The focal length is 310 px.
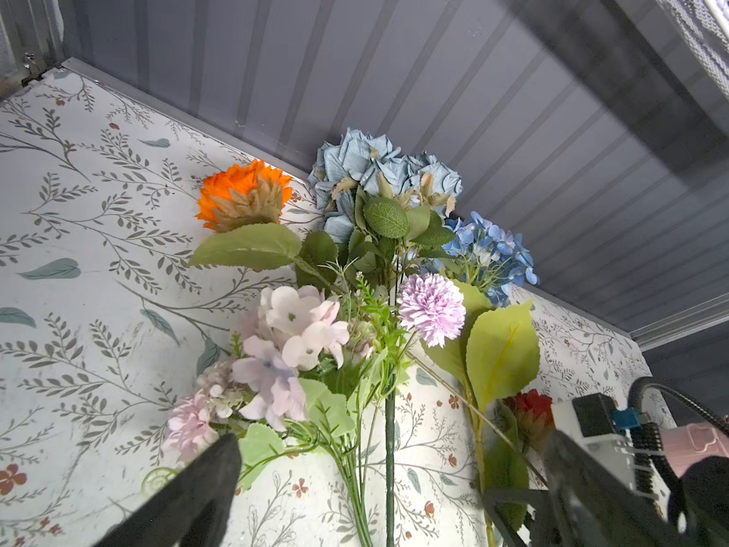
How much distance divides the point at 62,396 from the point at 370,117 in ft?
1.278

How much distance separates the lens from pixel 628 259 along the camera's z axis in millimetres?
550

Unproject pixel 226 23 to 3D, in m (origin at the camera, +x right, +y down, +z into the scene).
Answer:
(-0.149, -0.256, 0.350)

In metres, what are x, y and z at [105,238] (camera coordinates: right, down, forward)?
(-0.224, -0.029, 0.288)

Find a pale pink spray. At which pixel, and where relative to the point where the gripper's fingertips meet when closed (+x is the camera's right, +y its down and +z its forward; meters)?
[293, 332], offset (-0.052, -0.016, 0.106)

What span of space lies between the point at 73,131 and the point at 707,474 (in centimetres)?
57.6

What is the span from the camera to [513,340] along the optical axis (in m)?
0.290

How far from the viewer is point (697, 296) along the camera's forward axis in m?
0.612

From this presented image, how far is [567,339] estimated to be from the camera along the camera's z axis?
552mm

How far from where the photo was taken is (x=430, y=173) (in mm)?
367

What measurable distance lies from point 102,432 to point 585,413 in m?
0.368

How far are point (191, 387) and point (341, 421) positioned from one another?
0.133m

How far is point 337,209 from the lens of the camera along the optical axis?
38.1 centimetres

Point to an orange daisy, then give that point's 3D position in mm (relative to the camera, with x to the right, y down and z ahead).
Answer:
(244, 194), at (-112, -70, 301)

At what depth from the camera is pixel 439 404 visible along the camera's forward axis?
1.163ft

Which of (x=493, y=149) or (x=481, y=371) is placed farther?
(x=493, y=149)

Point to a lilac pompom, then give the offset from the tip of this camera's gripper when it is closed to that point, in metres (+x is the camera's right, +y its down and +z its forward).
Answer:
[431,308], offset (0.049, -0.024, 0.158)

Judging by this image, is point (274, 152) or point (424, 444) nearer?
point (424, 444)

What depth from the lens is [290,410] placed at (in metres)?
0.190

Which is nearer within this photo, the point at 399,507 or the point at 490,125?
the point at 399,507
